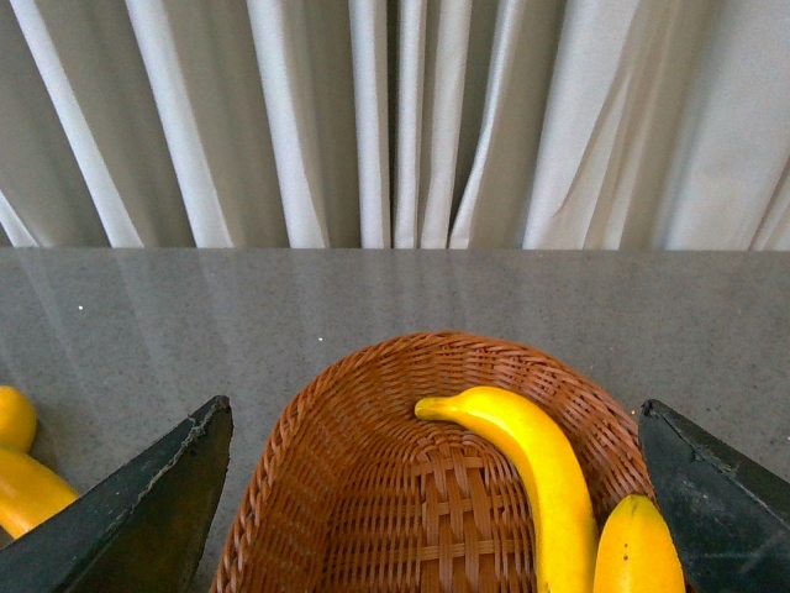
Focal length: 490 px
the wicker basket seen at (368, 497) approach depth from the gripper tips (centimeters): 14.9
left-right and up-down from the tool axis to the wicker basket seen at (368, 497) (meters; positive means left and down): 0.027, 0.216
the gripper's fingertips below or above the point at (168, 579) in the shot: above
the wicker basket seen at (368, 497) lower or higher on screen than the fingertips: lower
